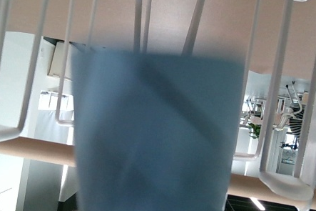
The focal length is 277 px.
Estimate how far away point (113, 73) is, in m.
0.089
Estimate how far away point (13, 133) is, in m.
0.146
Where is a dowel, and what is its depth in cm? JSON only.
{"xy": [25, 149], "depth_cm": 17.5}
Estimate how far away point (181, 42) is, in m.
0.460
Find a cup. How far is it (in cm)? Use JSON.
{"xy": [154, 162], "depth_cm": 9.7}
